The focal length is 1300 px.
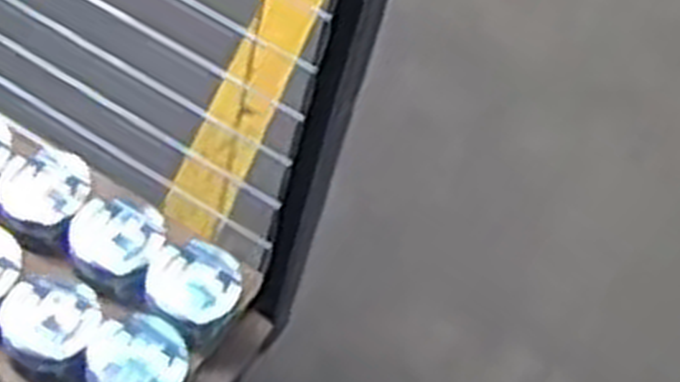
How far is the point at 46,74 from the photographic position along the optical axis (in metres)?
1.56

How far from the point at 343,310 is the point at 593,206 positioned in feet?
1.14

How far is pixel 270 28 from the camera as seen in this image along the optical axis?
63.20 inches

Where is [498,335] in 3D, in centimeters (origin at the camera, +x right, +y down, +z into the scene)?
(17.3, 15.9, 146.6)

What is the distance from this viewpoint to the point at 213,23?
160.8 centimetres

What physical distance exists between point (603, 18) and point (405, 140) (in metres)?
0.35

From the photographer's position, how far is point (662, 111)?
1682 mm

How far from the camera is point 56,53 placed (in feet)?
5.09

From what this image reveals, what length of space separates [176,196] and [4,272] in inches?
15.99

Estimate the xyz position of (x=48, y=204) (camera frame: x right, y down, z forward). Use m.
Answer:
(-0.270, 0.013, 1.193)

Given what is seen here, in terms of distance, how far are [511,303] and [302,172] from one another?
54.2cm

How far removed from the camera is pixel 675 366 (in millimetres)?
1516

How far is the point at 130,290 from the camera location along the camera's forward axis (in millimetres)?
1169

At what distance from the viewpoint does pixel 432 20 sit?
1647 millimetres

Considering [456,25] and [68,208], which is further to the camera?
[456,25]

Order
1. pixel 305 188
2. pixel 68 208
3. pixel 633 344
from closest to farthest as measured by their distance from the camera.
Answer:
pixel 305 188
pixel 68 208
pixel 633 344

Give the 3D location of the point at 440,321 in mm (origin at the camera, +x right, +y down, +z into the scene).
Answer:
(112, 147, 1483)

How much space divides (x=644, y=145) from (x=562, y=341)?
296 millimetres

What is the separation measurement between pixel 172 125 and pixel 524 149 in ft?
1.42

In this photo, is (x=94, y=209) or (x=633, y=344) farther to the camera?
(x=633, y=344)

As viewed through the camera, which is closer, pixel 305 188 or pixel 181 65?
pixel 305 188

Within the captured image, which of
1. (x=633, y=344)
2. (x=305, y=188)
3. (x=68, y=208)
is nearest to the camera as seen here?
(x=305, y=188)

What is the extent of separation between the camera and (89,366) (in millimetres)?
1096
